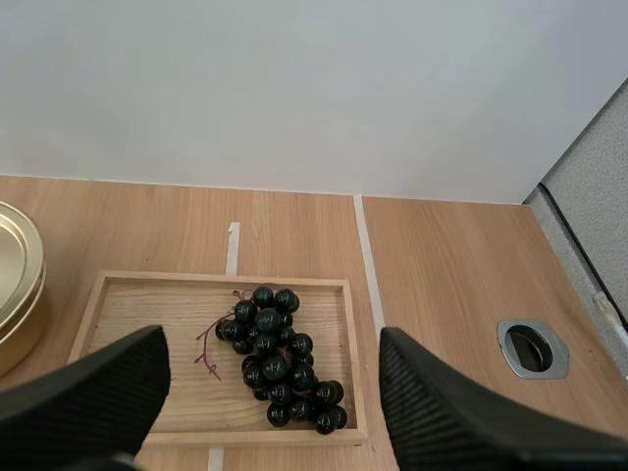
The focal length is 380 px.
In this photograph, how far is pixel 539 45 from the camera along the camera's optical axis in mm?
381

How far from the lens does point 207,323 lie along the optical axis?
0.384 meters

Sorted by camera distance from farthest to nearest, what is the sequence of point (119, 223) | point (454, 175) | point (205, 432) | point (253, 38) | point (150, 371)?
point (454, 175) → point (119, 223) → point (253, 38) → point (205, 432) → point (150, 371)

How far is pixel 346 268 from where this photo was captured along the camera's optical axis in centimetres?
45.9

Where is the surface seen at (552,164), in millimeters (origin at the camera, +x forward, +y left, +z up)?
(513, -320, 100)

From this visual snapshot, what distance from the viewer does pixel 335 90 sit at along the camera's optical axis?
0.405 m

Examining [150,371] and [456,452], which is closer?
[456,452]

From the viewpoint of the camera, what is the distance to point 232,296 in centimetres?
40.5

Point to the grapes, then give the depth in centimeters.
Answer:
[276,358], 32.2 centimeters

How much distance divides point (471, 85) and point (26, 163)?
0.527 meters

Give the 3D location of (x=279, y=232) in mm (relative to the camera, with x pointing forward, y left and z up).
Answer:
(478, 47, 8)

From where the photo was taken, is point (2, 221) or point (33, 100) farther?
point (33, 100)

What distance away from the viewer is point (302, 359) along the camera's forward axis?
1.109ft

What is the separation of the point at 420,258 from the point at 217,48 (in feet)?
1.082

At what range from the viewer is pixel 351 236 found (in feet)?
1.604

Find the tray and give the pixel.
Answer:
(129, 305)

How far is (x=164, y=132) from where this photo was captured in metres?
0.435

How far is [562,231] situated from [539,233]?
0.108 feet

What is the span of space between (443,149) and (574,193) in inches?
7.41
